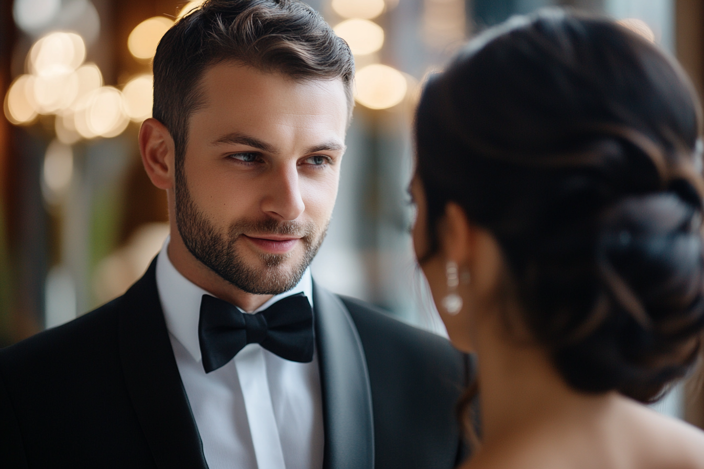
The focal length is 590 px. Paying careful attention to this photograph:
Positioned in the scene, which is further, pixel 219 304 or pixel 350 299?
pixel 350 299

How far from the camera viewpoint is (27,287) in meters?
5.30

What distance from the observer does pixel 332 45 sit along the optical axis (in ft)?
5.26

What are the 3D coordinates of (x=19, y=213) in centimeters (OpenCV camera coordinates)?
(-297, -19, 530)

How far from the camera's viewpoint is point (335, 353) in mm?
1513

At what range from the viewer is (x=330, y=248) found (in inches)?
226

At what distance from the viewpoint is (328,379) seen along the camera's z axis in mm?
1453

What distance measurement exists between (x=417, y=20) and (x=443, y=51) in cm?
478

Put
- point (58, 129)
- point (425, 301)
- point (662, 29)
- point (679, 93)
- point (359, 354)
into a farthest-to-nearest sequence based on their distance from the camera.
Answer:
point (58, 129), point (662, 29), point (359, 354), point (425, 301), point (679, 93)

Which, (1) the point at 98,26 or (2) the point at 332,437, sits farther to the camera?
(1) the point at 98,26

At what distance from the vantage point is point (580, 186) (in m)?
0.83

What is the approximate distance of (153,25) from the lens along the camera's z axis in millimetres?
4906

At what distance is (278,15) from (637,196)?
1105mm

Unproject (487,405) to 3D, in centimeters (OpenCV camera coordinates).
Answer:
(23, 28, 99)

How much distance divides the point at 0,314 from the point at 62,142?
1588 mm

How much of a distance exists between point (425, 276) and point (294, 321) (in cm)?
47

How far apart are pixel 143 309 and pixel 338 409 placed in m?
0.53

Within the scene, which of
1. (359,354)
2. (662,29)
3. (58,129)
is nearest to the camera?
(359,354)

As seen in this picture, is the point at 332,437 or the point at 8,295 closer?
the point at 332,437

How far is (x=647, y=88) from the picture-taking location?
2.79 ft

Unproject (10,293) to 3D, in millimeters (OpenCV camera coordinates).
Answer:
(-2991, 521, 5207)

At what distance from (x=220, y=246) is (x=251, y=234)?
0.08 meters

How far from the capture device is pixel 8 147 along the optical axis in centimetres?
525
